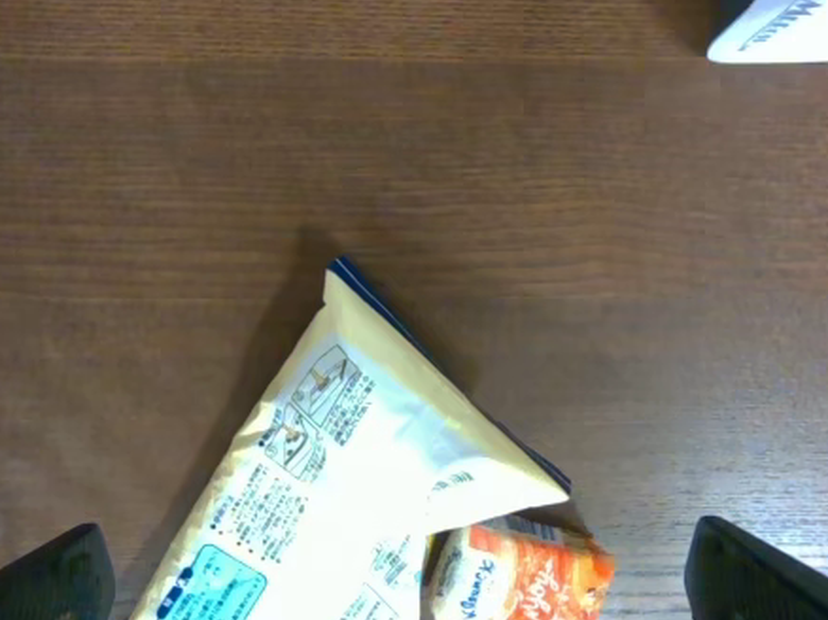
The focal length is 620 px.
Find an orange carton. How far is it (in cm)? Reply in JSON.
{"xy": [522, 581], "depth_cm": 27.8}
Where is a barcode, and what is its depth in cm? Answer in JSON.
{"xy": [547, 535], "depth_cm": 28.5}
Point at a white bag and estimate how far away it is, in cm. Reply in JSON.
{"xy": [371, 462], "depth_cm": 23.8}
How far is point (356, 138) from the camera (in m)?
0.271
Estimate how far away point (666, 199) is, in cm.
28.5
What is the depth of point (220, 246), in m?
0.274
